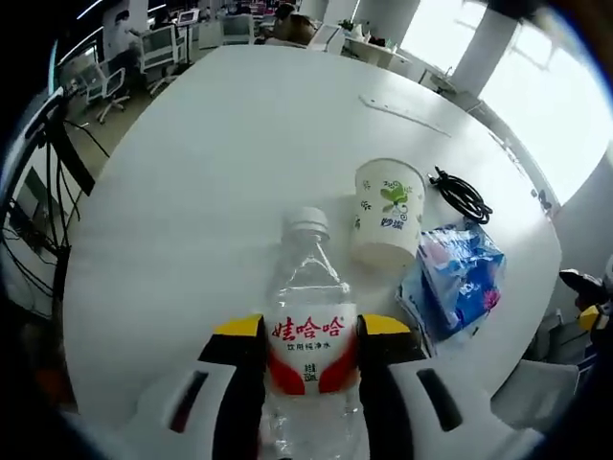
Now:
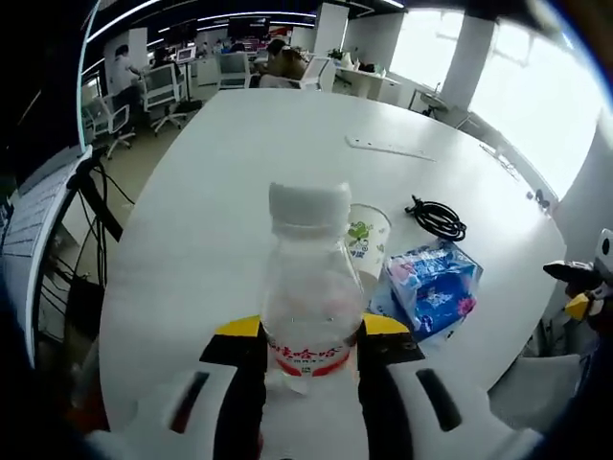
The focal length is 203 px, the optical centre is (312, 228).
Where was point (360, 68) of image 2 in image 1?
[370, 41]
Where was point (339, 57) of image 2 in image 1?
[349, 27]
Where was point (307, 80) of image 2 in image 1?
[315, 45]
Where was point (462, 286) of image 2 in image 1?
[487, 275]
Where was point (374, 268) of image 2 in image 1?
[413, 245]
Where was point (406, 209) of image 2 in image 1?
[431, 179]
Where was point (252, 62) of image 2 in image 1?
[257, 26]
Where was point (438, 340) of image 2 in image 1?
[463, 337]
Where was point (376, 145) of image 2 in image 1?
[393, 108]
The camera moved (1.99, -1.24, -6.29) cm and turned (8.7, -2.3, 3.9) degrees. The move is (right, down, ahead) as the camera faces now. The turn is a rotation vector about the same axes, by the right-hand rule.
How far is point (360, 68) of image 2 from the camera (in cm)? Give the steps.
In image 1: (370, 41)
Lens distortion: too large to triangulate
Depth ≈ 262.7 cm
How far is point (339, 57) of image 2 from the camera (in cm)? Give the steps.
In image 1: (349, 27)
Lens distortion: too large to triangulate
Depth ≈ 242.8 cm
